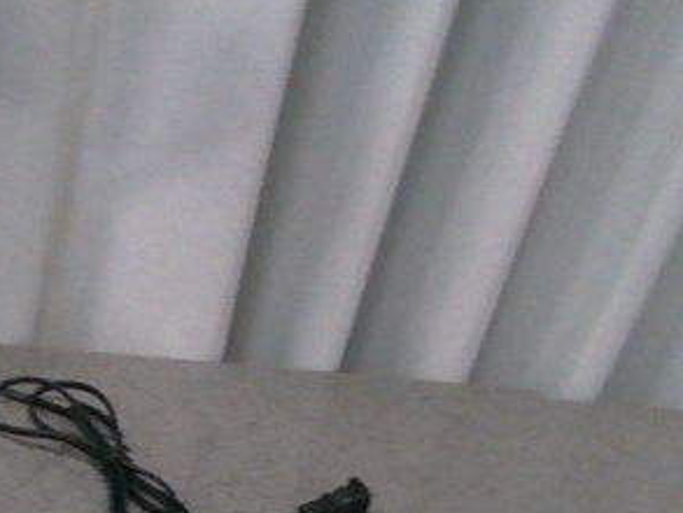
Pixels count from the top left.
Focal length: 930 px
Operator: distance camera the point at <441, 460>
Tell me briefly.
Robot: From the viewpoint of this photo, the point at <441, 460> is 59.1 centimeters away.
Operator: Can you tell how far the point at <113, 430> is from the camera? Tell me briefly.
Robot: Measured from the camera, the point at <113, 430> is 49.5 centimeters away.
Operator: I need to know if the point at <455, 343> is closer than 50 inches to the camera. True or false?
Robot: True
